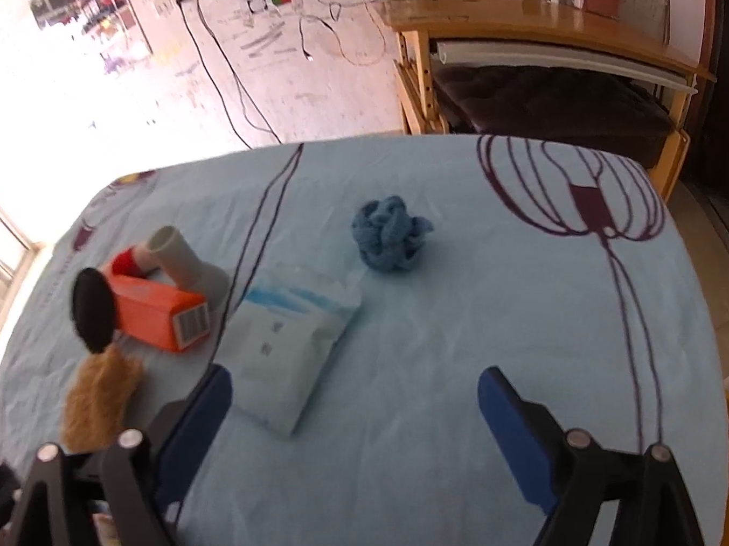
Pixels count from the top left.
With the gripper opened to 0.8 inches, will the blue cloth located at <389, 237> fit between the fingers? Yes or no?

no

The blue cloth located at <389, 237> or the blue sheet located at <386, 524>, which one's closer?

blue sheet

